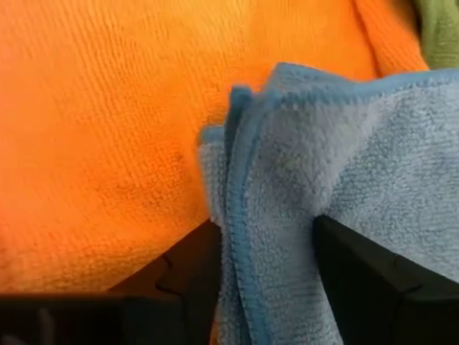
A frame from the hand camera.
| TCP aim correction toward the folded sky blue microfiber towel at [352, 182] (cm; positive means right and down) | (2.7, -1.5) |
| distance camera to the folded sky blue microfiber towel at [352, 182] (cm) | 10.8 |
